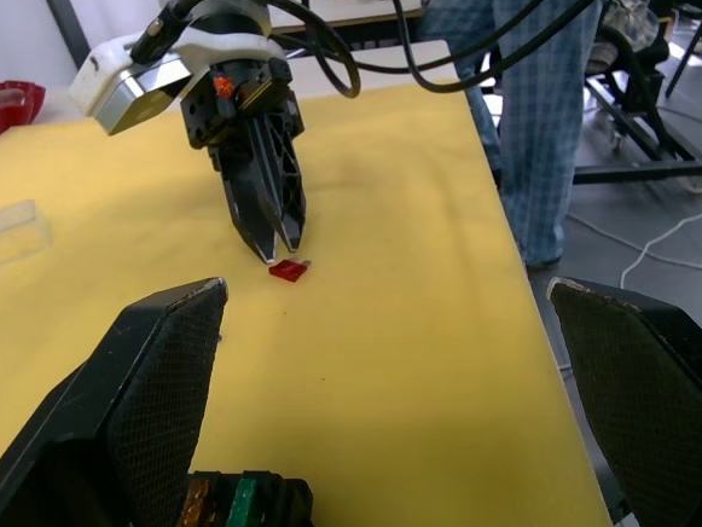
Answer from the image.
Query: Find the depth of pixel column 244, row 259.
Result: Around 285mm.
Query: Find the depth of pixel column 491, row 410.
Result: Around 186mm.
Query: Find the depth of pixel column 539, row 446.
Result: Around 171mm.
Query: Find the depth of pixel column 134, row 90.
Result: Around 217mm.
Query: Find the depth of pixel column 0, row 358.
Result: Around 250mm.
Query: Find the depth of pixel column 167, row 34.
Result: Around 210mm.
